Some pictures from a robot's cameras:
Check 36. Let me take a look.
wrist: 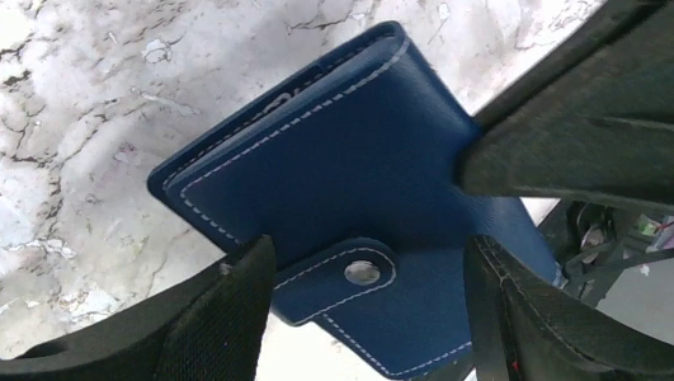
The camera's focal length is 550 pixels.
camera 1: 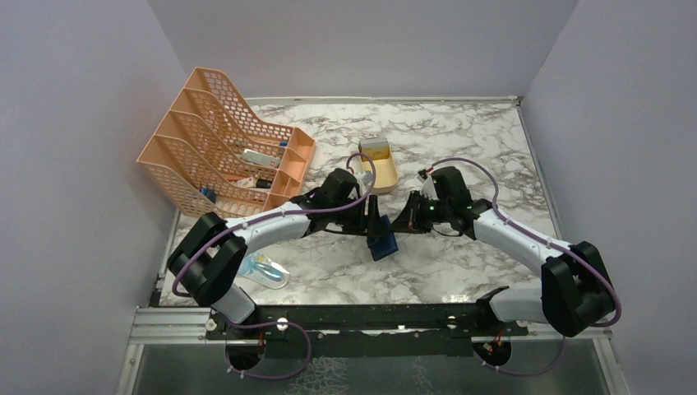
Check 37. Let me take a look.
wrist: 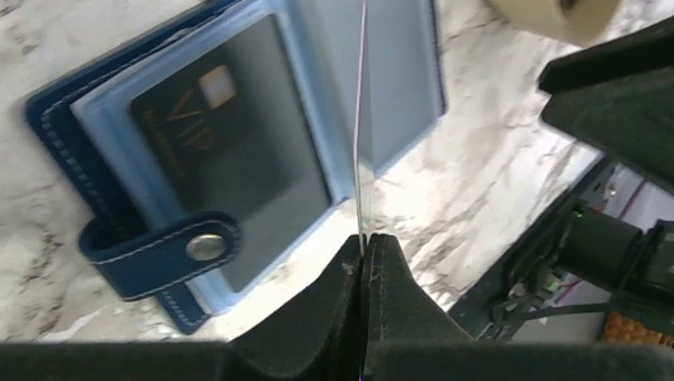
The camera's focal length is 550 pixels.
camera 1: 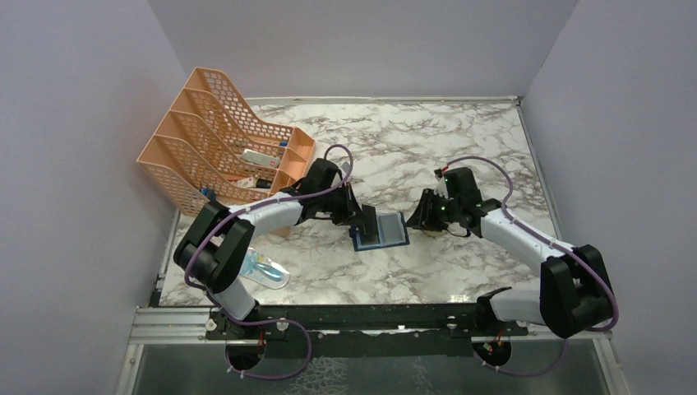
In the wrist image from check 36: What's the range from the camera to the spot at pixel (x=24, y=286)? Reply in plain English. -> The spot at pixel (x=24, y=286) appears at a camera distance of 177 mm.
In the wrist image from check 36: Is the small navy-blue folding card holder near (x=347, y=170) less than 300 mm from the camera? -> Yes.
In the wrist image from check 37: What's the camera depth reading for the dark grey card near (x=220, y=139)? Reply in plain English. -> The dark grey card near (x=220, y=139) lies at roughly 172 mm from the camera.
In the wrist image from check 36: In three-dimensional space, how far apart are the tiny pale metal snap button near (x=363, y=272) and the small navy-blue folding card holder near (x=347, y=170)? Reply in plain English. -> A straight line from the tiny pale metal snap button near (x=363, y=272) to the small navy-blue folding card holder near (x=347, y=170) would be 33 mm long.
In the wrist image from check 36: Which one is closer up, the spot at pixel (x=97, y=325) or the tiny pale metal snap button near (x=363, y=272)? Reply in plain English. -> Of the two, the spot at pixel (x=97, y=325) and the tiny pale metal snap button near (x=363, y=272), the one nearest the camera is the spot at pixel (x=97, y=325).
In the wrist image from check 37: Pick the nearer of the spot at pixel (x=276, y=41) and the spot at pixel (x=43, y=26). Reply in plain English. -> Weighing the spot at pixel (x=276, y=41) against the spot at pixel (x=43, y=26) for camera distance, the nearer is the spot at pixel (x=43, y=26).
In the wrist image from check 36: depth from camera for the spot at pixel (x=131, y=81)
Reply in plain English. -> In camera coordinates, the spot at pixel (x=131, y=81) has a depth of 177 mm.
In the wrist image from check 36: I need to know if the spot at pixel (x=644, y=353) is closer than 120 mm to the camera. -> Yes.
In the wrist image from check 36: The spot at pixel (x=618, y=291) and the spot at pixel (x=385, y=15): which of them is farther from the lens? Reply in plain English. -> Of the spot at pixel (x=618, y=291) and the spot at pixel (x=385, y=15), the more remote from the camera is the spot at pixel (x=618, y=291).
